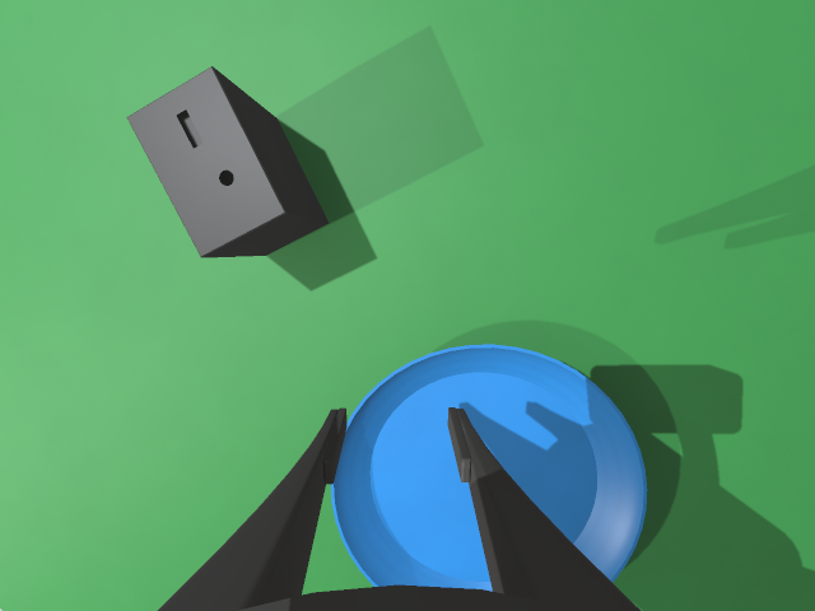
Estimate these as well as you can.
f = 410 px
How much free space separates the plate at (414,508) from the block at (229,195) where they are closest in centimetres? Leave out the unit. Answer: 8.8
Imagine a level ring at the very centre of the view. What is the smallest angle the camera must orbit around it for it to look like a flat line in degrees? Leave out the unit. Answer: 81
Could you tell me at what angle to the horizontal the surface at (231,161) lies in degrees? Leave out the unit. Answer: 0
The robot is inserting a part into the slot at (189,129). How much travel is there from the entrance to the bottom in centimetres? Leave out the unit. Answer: 0.3
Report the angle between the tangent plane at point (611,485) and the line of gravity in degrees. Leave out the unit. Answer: 54
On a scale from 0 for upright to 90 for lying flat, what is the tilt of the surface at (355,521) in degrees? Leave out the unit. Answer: 50
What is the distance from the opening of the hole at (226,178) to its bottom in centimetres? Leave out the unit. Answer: 0.6
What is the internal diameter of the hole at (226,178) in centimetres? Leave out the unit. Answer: 0.6
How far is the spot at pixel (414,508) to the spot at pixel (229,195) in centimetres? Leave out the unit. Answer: 20.0
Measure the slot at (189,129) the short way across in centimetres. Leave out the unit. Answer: 0.5
